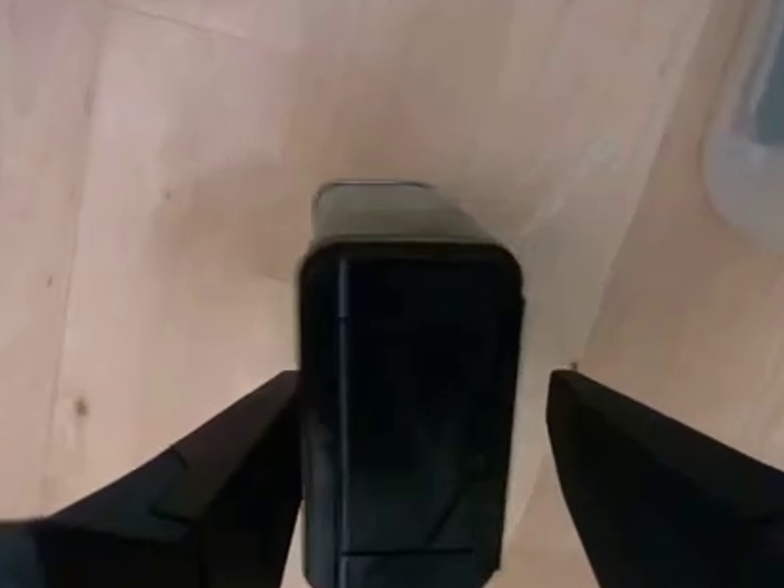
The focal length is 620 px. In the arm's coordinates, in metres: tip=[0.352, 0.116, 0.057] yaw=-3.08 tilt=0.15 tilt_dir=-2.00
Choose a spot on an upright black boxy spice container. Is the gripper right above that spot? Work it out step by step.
Upright black boxy spice container: pixel (409, 409)
Where the gripper would land: (426, 408)
Error right in the picture: about -0.005 m
Error up in the picture: about 0.008 m
Picture right, in the arm's axes = (cos(yaw), sin(yaw)) = (cos(-3.08), sin(-3.08)) = (-0.998, -0.062)
Picture up, in the arm's axes = (-sin(yaw), cos(yaw)) = (0.062, -0.998)
Move = error right * picture right + error up * picture up = -0.005 * (-0.998, -0.062) + 0.008 * (0.062, -0.998) = (0.005, -0.008) m
Target = tip + move = (0.352, 0.116) + (0.005, -0.008) = (0.357, 0.108) m
Distance to move = sqrt(0.005^2 + (-0.008)^2) = 0.009 m
Lined up (within 0.02 m)? 0.009 < 0.02, so yes
